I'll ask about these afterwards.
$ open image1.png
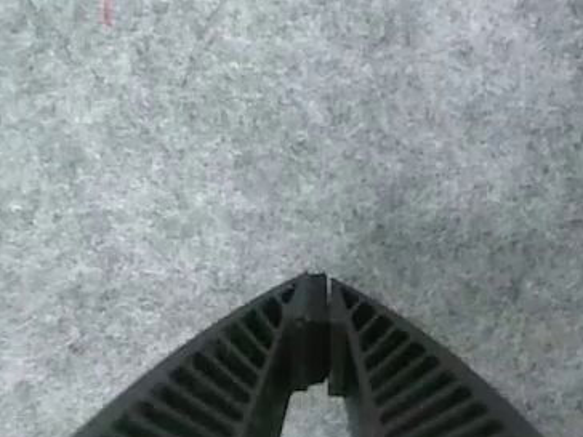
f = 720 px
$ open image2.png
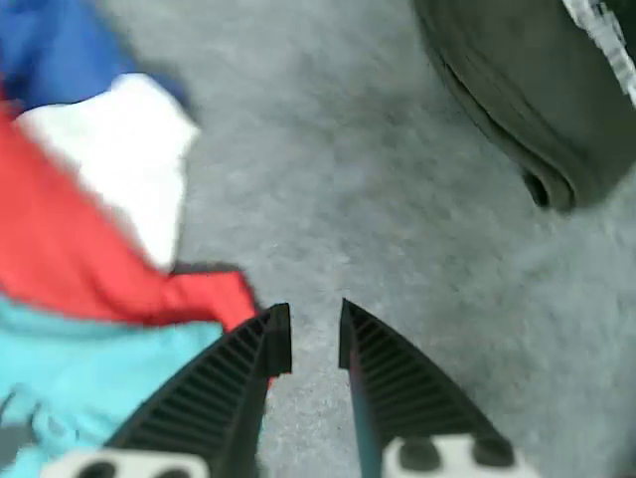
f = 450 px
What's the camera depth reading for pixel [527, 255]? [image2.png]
Its depth is about 24.5 cm.
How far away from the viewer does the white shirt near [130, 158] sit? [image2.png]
Approximately 23.9 cm.
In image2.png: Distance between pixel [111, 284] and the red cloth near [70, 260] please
It's about 2.3 cm.
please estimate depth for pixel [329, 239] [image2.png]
25.4 cm from the camera.
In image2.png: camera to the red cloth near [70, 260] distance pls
Around 22.4 cm.
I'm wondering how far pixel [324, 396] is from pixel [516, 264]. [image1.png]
The distance is about 4.3 cm.
